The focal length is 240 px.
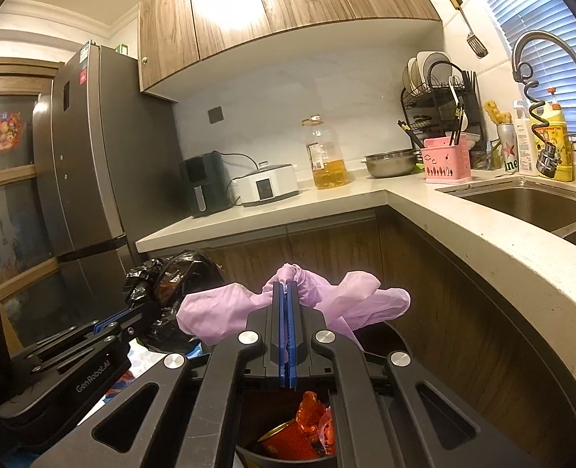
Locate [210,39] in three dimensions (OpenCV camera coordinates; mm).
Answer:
(-348, -883, 783)

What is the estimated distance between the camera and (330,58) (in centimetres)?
104.6

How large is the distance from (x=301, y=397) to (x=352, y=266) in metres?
0.503

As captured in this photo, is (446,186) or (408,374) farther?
(446,186)

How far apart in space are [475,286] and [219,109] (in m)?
1.405

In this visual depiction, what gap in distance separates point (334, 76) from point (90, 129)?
47.14 inches

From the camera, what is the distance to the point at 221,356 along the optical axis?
7.0 centimetres

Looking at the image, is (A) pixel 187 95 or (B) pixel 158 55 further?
(A) pixel 187 95

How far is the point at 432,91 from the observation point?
2.335ft

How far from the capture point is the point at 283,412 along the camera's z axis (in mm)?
331

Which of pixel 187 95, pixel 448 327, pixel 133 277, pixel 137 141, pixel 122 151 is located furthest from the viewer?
pixel 187 95

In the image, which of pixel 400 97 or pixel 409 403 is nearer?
pixel 409 403

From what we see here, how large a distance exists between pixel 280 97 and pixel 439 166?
0.926m

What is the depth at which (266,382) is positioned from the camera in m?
0.068

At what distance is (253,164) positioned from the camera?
4.115 feet

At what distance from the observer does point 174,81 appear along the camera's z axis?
93.1 cm

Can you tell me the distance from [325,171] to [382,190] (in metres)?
0.390

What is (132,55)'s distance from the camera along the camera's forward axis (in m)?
0.836

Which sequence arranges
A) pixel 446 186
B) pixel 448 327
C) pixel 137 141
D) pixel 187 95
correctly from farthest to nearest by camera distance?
pixel 187 95 > pixel 137 141 > pixel 446 186 > pixel 448 327

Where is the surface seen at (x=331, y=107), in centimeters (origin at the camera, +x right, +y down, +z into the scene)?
(23.2, -66.7, 113.4)

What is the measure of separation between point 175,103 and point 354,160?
3.718 ft

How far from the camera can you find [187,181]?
1091mm

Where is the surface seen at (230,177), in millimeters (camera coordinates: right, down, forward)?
(-317, -314, 1290)
